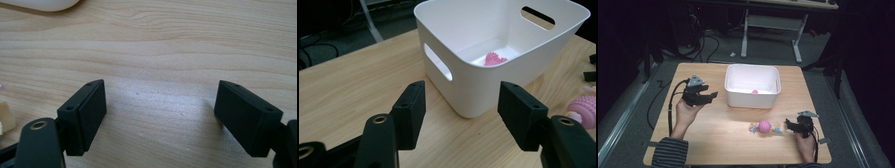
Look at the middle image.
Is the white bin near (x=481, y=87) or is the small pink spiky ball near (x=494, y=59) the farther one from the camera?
The small pink spiky ball.

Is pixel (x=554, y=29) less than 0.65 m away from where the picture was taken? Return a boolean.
True

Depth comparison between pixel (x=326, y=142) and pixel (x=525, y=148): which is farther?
Pixel (x=326, y=142).

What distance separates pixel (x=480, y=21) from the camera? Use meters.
~0.364 m.

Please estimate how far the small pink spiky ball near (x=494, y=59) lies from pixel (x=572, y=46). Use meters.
~0.274 m.

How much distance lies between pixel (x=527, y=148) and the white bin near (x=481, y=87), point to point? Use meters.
~0.121 m.

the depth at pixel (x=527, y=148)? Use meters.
~0.076 m.

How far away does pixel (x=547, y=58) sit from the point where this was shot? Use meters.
~0.260 m.

